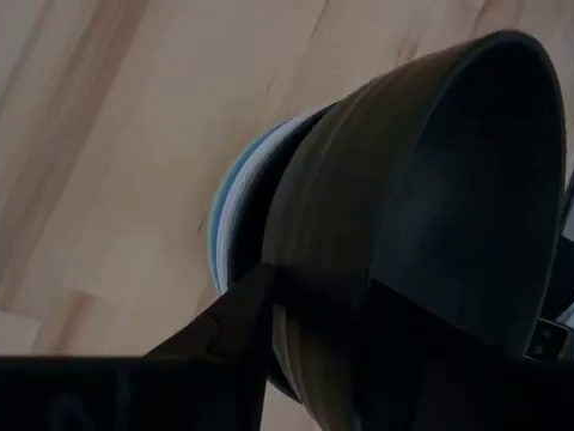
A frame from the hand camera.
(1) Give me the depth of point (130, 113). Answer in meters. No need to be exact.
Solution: 0.26
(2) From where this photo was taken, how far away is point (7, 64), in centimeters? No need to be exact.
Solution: 23
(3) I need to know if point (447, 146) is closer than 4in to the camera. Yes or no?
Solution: no
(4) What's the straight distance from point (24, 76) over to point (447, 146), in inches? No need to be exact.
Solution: 10
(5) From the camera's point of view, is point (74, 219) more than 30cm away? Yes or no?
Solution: no
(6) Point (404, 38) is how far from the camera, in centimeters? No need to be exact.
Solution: 34
